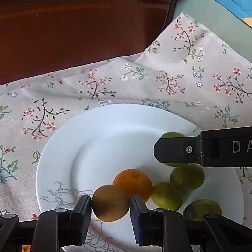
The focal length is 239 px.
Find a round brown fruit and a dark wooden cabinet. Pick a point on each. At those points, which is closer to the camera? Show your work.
Round brown fruit: pixel (110, 200), depth ≈ 14.7 cm
Dark wooden cabinet: pixel (15, 28), depth ≈ 23.1 cm
Depths: 14.7 < 23.1
Closer: round brown fruit
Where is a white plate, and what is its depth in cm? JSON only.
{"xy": [111, 130], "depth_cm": 26.2}
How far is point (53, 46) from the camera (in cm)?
28.1
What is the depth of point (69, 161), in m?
0.222
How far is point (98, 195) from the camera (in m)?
0.150
